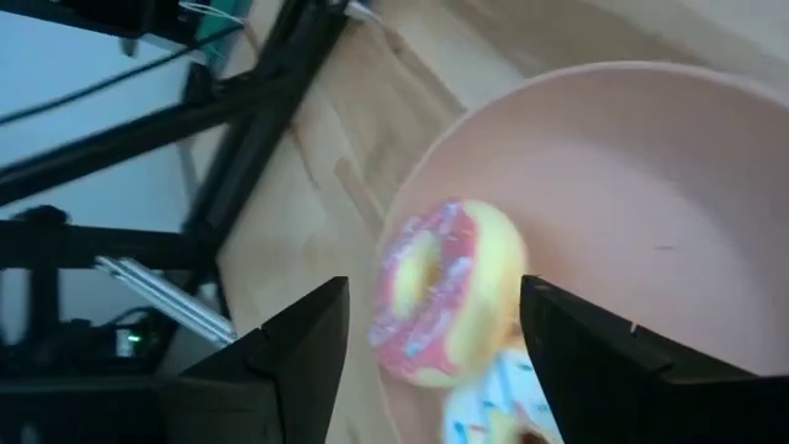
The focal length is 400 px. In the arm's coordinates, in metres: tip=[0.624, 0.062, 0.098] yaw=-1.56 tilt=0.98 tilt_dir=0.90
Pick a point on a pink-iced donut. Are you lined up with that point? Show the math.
Pink-iced donut: at (434, 296)
Going straight down, the gripper lands at: (586, 295)
Gap right in the picture ≈ -0.030 m
Gap up in the picture ≈ 0.000 m
Picture right, in the arm's axes = (cos(yaw), sin(yaw)) = (cos(-1.56), sin(-1.56)) = (0.011, -1.000)
Picture up, in the arm's axes = (-sin(yaw), cos(yaw)) = (1.000, 0.011)
Move = gap right × picture right + gap up × picture up = -0.030 × (0.011, -1.000) + 0.000 × (1.000, 0.011) = (0.000, 0.030) m
Goal = tip + move = (0.624, 0.062) + (0.000, 0.030) = (0.624, 0.092) m
Length of the move = √(0.000² + 0.030²) = 0.030 m
Lined up (within 0.02 m)? 0.030 ≥ 0.02, so no
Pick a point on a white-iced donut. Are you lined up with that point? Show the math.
White-iced donut: at (501, 401)
Going straight down, the gripper lands at: (586, 295)
Gap right in the picture ≈ -0.016 m
Gap up in the picture ≈ -0.038 m
Picture right, in the arm's axes = (cos(yaw), sin(yaw)) = (cos(-1.56), sin(-1.56)) = (0.011, -1.000)
Picture up, in the arm's axes = (-sin(yaw), cos(yaw)) = (1.000, 0.011)
Move = gap right × picture right + gap up × picture up = -0.016 × (0.011, -1.000) + (-0.038) × (1.000, 0.011) = (-0.038, 0.016) m
Goal = tip + move = (0.624, 0.062) + (-0.038, 0.016) = (0.586, 0.078) m
Length of the move = √((-0.038)² + 0.016²) = 0.041 m
Lined up (within 0.02 m)? 0.041 ≥ 0.02, so no
